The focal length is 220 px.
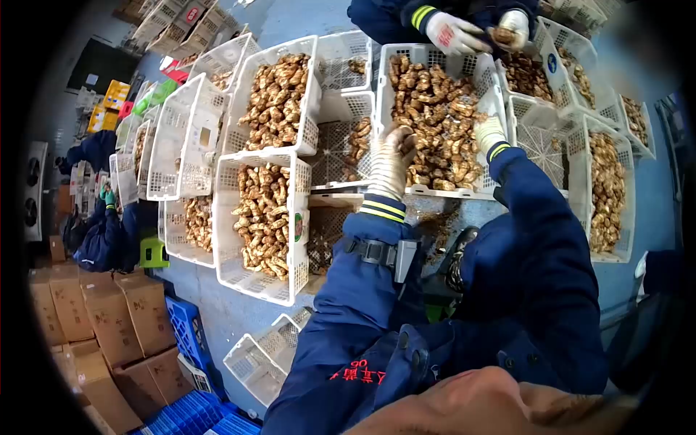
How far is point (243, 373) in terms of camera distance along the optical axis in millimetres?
746

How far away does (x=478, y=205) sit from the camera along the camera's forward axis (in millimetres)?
787

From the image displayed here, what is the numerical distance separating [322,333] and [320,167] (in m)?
0.76

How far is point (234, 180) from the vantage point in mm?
749

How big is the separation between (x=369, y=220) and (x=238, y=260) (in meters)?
0.69

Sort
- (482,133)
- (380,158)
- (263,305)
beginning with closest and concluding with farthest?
(380,158), (482,133), (263,305)

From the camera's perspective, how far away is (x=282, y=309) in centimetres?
100.2

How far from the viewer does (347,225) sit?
0.35 m

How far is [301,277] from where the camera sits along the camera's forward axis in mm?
712

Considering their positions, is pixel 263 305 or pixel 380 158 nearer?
pixel 380 158

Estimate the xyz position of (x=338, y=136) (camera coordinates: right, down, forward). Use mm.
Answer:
(-93, -337, 913)

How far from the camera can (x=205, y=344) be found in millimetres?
1201

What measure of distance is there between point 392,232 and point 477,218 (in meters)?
0.62

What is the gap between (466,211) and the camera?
0.81 metres

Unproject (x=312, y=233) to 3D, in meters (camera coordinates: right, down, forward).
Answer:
(-0.205, 0.082, 0.942)

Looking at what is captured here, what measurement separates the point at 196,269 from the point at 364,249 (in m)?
1.47

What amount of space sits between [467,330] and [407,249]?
0.16 meters

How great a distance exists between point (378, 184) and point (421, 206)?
0.54m

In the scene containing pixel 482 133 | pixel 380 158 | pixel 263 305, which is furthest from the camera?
pixel 263 305

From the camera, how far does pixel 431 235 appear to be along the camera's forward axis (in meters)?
0.84

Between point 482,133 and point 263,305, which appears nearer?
point 482,133

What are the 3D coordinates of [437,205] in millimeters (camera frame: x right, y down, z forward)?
(301, -37, 830)
